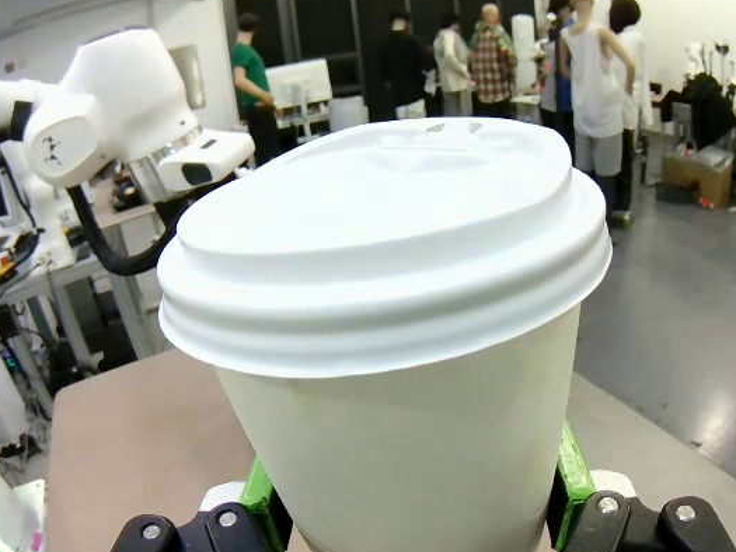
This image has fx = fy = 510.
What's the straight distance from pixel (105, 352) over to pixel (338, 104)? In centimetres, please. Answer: Around 351.7 cm
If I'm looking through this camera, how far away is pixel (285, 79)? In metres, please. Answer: Around 4.819 m
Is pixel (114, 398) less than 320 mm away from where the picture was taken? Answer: No
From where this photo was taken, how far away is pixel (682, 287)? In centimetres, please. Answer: Around 257.7 cm
